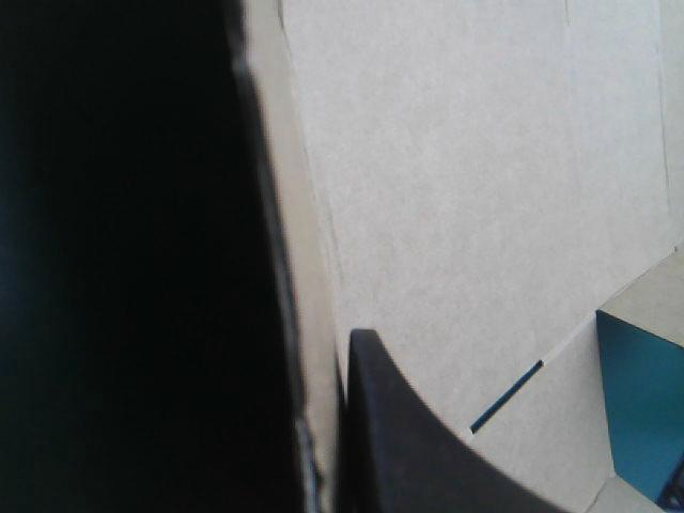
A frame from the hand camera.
What's the camera's distance to the spot at pixel (579, 269)? -> Roughly 289 mm.
Less than 500 mm from the camera: is that where the spot at pixel (438, 119) is? (Y/N) -> Y.
Which is closer to the camera if you compare the spot at pixel (539, 59) and the spot at pixel (442, 142)? -> The spot at pixel (442, 142).
Distance of the spot at pixel (644, 297) from the lens? -> Roughly 317 mm.
Give an estimate of the distance between the spot at pixel (644, 297) and the spot at pixel (539, 59). -> Roughly 163 mm.
